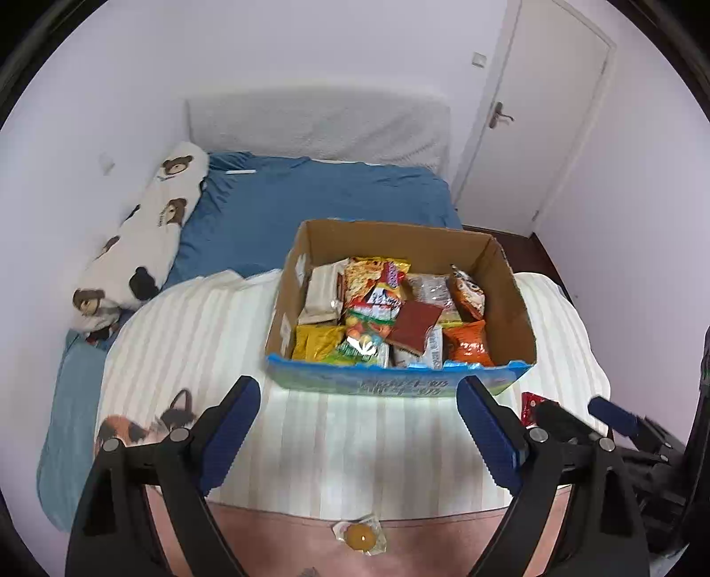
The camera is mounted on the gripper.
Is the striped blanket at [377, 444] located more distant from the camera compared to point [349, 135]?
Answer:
nope
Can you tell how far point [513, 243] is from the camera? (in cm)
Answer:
197.7 cm
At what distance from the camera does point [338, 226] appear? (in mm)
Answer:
442 mm
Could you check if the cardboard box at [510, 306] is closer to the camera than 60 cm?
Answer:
yep
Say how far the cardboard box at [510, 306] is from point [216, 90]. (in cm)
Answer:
177.8 cm
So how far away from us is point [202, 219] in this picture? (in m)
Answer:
1.065 m
